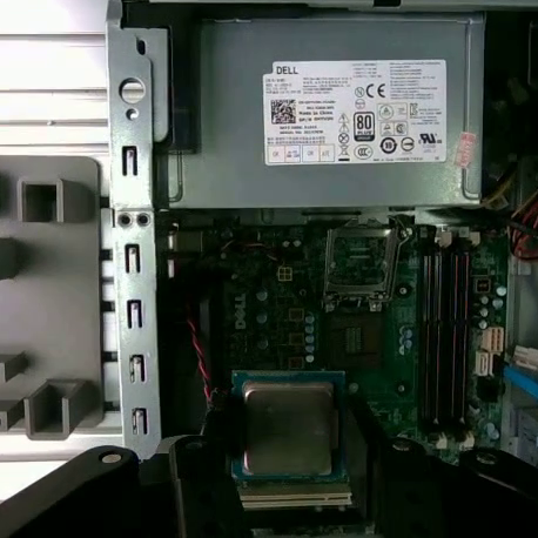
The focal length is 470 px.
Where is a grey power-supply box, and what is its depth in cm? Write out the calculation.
Position in the image: (226, 115)
Edges: (200, 113), (482, 111)
Span in pixels = sqrt((482 - 200)^2 + (113 - 111)^2) = 282 px
Physical span ≈ 12.0 cm
Depth = focal length * physical span / span in pixels = 470 * 12.0 / 282 = 20.0 cm
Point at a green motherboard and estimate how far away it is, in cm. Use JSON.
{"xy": [284, 325], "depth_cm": 34.6}
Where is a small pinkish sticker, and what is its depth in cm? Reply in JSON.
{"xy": [465, 149], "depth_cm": 19.9}
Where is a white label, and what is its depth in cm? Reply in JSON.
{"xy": [360, 113], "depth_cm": 19.6}
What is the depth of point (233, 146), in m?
0.195
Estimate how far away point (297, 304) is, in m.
0.344
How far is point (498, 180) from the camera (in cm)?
29.8
